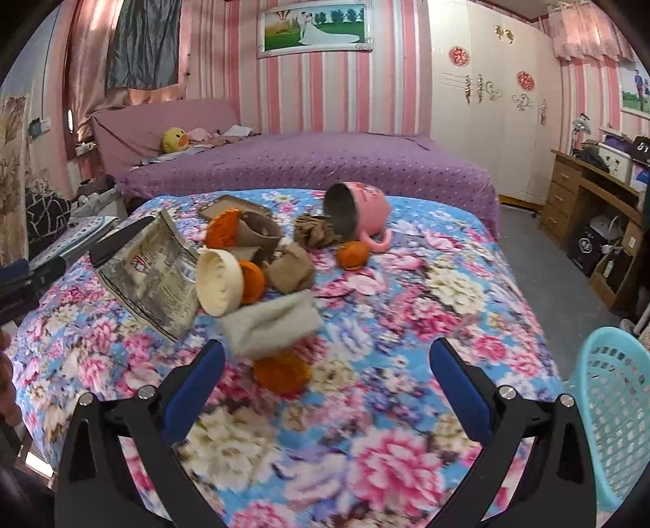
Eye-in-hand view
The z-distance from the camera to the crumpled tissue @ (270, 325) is 15.7 cm.
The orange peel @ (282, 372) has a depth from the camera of 15.0 cm.
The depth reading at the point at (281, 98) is 243.0 cm.
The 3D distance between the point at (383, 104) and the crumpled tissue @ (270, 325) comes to 291.7 cm.
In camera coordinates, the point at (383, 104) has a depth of 231.4 cm.
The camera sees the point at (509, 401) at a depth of 5.5 cm.
